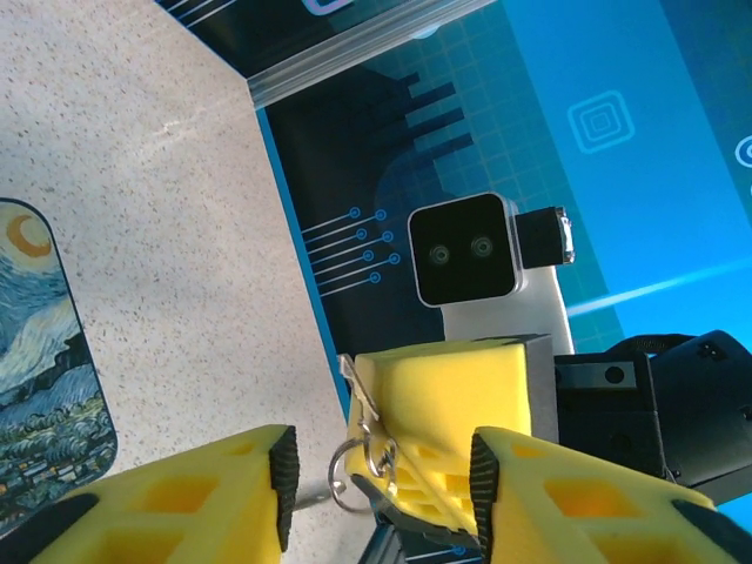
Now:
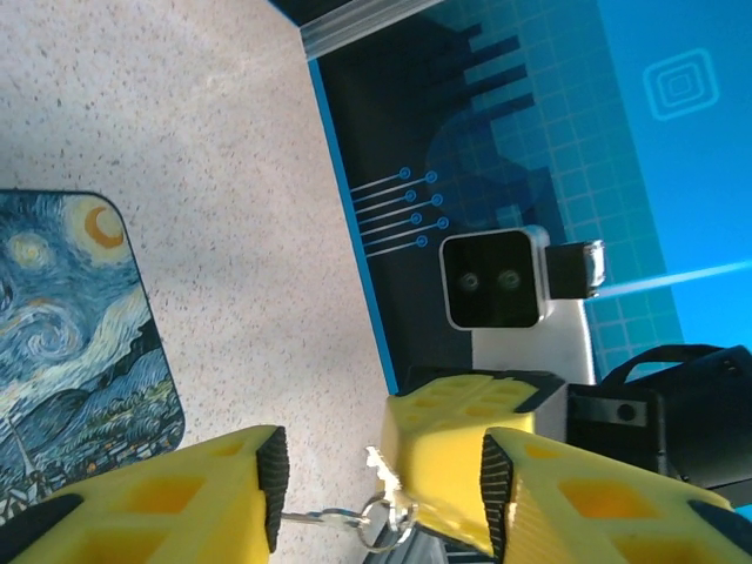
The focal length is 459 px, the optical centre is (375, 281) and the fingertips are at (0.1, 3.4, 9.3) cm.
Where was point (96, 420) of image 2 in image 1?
[10, 436]
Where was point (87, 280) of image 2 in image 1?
[7, 287]
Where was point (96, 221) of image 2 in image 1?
[20, 229]
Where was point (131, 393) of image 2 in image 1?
[53, 409]
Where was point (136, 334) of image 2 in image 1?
[63, 347]
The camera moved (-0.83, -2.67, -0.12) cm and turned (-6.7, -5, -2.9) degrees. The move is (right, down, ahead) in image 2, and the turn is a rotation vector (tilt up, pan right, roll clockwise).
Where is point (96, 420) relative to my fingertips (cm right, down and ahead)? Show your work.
Match in image 1: (10, 436)
Lens distortion: small
With the camera's turn undone = (10, 436) rotated by (6.7, 5, 2.9) degrees = (75, 355)
Shift in y = 355 - 420 = -65 px
Pixels from centre = 355 - 281 = 74 px
Depth = (focal length · move down - pixels from centre · move ahead) / shift = (459 · (-2.67) - 74 · (-0.12)) / (-65) = (-1225.53 - (-8.88)) / (-65) = -1216.65 / (-65) = 18.7 cm
Right of the camera ≈ -11.5 cm
Down from the camera ≈ 5.8 cm
Offset = (right, down, depth) - fingertips = (-11.5, 5.8, 18.7) - (0.1, 3.4, 9.3) = (-11.6, 2.4, 9.4) cm
Would the fingertips close on that exact spot? no
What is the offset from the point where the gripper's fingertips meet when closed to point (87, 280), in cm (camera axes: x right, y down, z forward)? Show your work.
Match in image 1: (7, 287)
Lens distortion: small
With the camera's turn undone = (7, 287) rotated by (6.7, 5, 2.9) degrees = (68, 218)
Shift in y = 218 - 280 = -62 px
Pixels from centre = 218 - 281 = -63 px
Depth = (focal length · move down - pixels from centre · move ahead) / shift = (459 · (-2.67) - (-63) · (-0.12)) / (-62) = (-1225.53 - 7.56) / (-62) = -1233.09 / (-62) = 19.9 cm
Right of the camera ≈ -12.6 cm
Down from the camera ≈ -0.1 cm
Offset = (right, down, depth) - fingertips = (-12.6, -0.1, 19.9) - (0.1, 3.4, 9.3) = (-12.7, -3.5, 10.6) cm
Would the fingertips close on that exact spot? no
